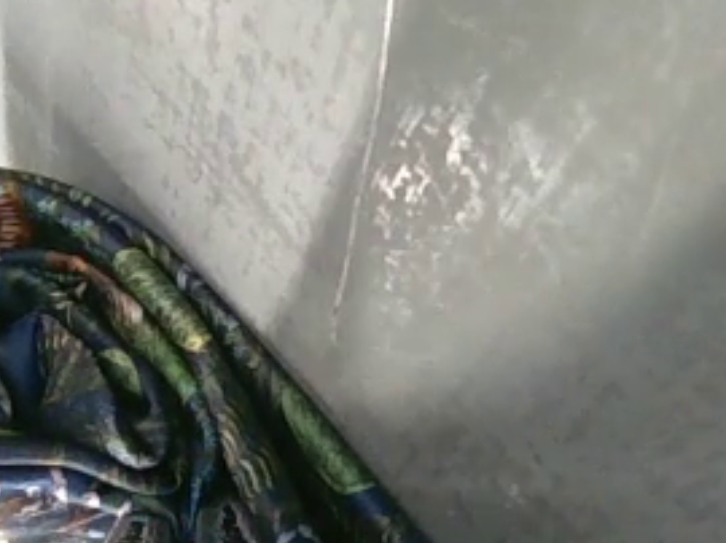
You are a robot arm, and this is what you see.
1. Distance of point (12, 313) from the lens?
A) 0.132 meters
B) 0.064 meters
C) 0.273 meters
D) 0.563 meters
A
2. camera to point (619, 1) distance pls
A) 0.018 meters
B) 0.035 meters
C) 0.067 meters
C
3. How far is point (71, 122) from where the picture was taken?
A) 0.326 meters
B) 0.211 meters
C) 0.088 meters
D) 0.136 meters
D
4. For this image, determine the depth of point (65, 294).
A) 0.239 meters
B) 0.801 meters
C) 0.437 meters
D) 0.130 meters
D
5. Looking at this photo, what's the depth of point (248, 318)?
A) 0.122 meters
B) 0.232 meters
A
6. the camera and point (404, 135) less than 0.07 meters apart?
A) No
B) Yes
A
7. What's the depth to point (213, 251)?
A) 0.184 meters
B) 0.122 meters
B
